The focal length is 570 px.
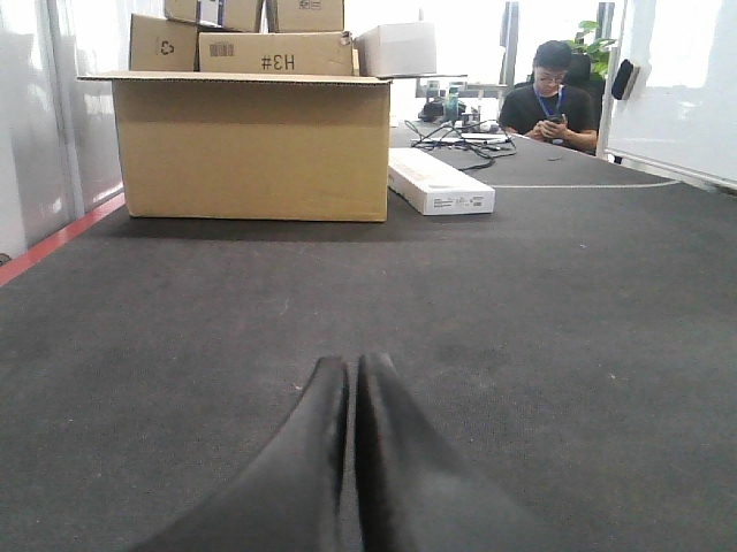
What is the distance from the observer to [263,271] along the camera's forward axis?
751 millimetres

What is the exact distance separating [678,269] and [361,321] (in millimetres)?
475

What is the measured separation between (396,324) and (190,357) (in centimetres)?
21.0

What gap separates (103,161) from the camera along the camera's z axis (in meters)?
1.169

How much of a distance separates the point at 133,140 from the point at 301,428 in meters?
0.960

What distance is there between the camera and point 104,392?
46.8cm

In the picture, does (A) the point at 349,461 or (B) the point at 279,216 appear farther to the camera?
(B) the point at 279,216

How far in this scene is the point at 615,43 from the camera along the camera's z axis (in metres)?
1.712

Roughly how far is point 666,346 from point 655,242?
411 mm

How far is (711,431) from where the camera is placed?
430mm

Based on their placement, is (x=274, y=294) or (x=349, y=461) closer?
(x=349, y=461)

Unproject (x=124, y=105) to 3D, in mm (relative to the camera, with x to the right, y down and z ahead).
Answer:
(-378, -236, 929)

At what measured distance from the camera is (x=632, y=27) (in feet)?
5.499

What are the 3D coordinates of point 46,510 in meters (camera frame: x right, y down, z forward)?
(-0.188, 0.157, 0.344)

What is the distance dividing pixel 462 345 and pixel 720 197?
3.146ft

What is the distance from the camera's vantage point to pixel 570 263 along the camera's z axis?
2.634 feet

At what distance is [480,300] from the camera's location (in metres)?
0.667

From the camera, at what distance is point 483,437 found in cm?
41.9

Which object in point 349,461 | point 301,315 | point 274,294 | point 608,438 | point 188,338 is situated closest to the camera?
point 349,461

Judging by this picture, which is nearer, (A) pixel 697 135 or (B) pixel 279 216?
(B) pixel 279 216

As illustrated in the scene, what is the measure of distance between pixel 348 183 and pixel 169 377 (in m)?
0.556

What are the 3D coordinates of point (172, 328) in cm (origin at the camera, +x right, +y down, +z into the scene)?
(-19.1, 8.0, 58.5)

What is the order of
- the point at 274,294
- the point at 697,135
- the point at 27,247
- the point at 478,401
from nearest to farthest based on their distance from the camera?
the point at 478,401 → the point at 274,294 → the point at 27,247 → the point at 697,135
